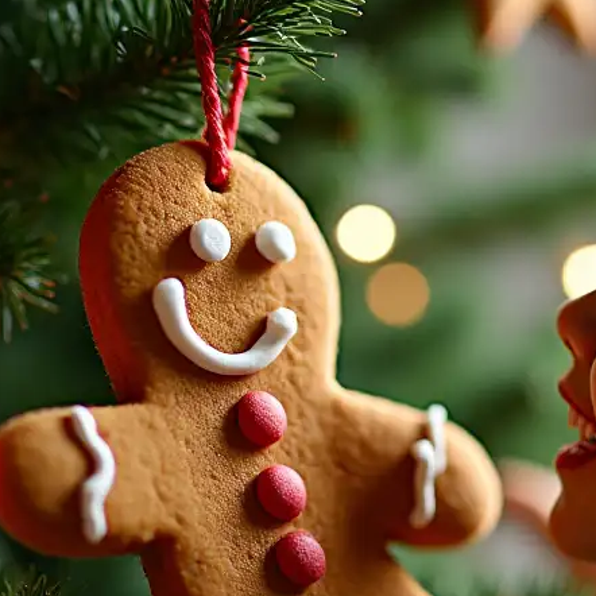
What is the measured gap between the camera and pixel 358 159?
0.89 meters

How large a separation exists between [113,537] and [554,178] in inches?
21.4

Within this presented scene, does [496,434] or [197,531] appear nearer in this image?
[197,531]

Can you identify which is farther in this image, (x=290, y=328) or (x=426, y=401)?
(x=426, y=401)

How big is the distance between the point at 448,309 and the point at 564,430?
0.14m

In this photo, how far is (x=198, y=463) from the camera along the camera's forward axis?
512 mm

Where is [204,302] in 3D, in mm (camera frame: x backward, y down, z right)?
(-521, 2, -32)

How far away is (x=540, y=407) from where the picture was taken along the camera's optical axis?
832 mm

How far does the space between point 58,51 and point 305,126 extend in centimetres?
29

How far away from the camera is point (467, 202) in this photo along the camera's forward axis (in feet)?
3.15

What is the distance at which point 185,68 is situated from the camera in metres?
0.53

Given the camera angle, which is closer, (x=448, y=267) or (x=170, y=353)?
(x=170, y=353)

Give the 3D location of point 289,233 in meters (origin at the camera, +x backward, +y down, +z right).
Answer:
(-0.54, -0.02, 0.00)

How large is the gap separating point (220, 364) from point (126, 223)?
6cm

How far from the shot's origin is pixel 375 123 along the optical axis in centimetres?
86

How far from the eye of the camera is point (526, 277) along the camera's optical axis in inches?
61.8

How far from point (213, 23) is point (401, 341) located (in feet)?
1.50

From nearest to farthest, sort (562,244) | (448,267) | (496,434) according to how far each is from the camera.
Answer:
(496,434), (448,267), (562,244)

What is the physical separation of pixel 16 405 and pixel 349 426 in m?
0.33

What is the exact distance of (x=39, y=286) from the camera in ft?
1.80

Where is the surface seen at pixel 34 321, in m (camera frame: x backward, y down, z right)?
(-0.82, 0.01, -0.14)

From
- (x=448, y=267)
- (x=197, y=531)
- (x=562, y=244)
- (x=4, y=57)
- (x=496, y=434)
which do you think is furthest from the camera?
(x=562, y=244)

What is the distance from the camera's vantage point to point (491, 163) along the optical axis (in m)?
1.52
